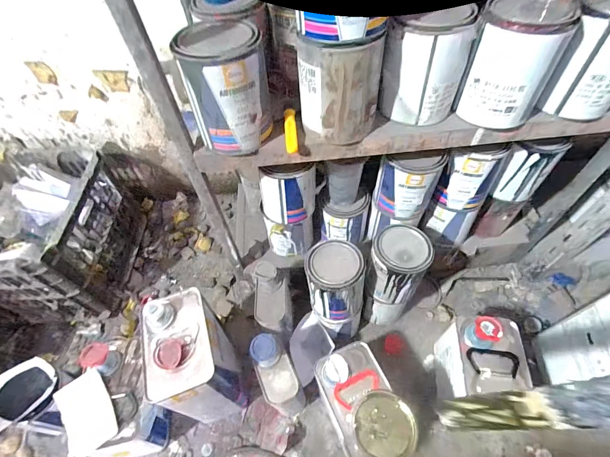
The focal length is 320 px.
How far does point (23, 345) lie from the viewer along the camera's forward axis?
2.558 ft

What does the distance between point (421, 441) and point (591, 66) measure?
674 mm

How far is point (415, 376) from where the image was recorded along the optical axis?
2.281 ft

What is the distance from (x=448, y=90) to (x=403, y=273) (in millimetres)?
298

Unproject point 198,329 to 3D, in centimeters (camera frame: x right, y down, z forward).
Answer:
(-17.7, 16.8, 53.7)

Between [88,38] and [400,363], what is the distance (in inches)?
37.09

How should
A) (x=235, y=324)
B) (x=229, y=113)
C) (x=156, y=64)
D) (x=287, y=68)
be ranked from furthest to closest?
(x=235, y=324)
(x=287, y=68)
(x=229, y=113)
(x=156, y=64)

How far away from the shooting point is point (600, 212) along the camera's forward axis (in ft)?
1.949

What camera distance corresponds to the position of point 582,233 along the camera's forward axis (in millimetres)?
639

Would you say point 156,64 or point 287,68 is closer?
point 156,64

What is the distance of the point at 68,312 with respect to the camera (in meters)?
0.775

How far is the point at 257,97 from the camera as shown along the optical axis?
1.359ft

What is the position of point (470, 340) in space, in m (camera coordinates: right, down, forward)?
(0.302, 0.204, 0.590)

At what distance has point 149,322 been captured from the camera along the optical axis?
54.0 cm

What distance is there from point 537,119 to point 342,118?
296mm

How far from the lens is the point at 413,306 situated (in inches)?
31.21

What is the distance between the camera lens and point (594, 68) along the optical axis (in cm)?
41.5

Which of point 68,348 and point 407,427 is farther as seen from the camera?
point 68,348

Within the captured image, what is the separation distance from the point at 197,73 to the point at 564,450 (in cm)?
88.4

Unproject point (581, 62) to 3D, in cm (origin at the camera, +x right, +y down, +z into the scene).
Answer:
(35.7, -21.5, 41.9)

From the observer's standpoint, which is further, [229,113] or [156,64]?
[229,113]

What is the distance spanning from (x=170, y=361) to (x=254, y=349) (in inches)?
5.35

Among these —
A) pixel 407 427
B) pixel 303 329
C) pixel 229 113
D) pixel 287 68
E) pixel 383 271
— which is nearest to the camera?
pixel 229 113
